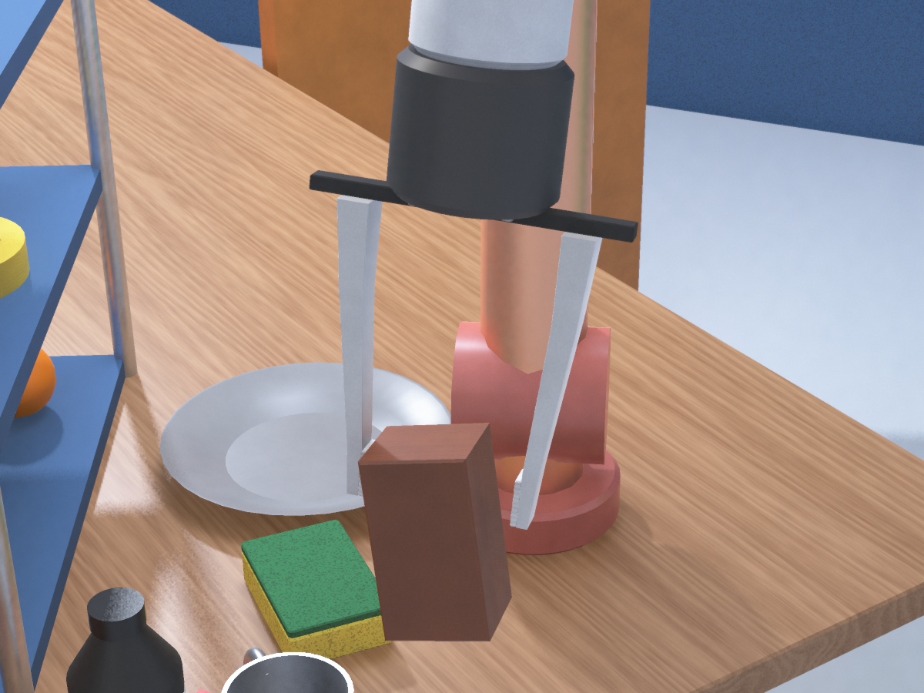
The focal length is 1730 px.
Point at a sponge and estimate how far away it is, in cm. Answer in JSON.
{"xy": [315, 590], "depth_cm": 112.0}
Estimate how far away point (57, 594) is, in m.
1.155
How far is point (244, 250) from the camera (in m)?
1.651
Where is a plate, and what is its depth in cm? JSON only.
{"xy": [282, 436], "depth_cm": 134.1}
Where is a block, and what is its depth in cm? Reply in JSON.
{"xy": [436, 532], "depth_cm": 65.6}
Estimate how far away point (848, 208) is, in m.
3.468
